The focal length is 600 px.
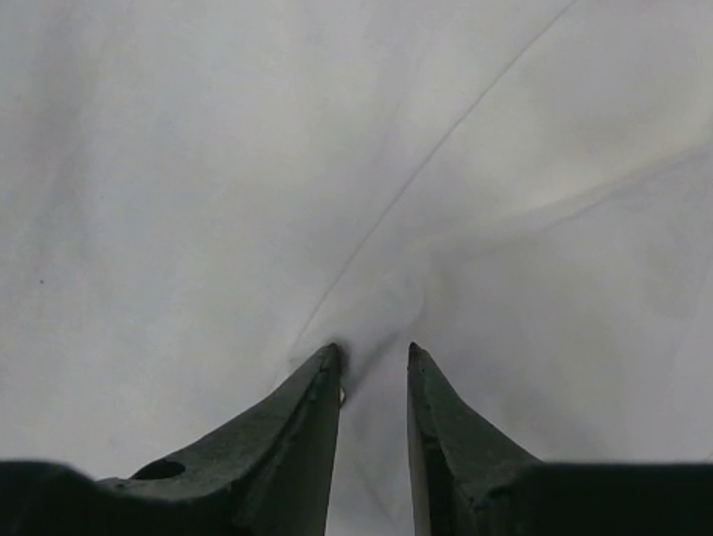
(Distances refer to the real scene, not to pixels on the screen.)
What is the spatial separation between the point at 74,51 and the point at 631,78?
0.468 feet

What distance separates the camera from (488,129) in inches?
6.22

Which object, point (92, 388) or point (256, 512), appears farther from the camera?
point (92, 388)

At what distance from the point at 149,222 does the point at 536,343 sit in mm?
108

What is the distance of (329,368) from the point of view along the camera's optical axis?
13.8 centimetres

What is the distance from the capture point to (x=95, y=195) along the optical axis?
14.9 centimetres

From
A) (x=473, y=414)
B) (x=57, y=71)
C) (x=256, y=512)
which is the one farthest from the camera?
(x=57, y=71)

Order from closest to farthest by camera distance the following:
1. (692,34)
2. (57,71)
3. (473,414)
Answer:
(473,414) < (57,71) < (692,34)

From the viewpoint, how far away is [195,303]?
0.156 metres

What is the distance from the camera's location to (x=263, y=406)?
10.4 centimetres

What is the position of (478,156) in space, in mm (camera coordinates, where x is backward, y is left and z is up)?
(-158, -32, 29)

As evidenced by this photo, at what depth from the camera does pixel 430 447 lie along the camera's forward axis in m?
0.087

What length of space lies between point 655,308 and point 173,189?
13.5 centimetres

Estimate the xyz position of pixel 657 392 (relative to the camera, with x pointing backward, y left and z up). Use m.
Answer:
(-0.171, -0.089, -0.037)

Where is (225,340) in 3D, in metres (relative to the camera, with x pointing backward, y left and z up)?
(-0.158, 0.034, -0.019)

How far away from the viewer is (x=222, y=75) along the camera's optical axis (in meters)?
0.148

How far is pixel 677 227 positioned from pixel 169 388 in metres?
0.146

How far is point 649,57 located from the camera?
164 millimetres

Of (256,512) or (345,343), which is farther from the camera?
(345,343)

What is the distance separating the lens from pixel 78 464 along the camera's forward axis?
159 millimetres

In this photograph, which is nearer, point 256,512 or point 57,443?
point 256,512

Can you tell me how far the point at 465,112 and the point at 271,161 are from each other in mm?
52
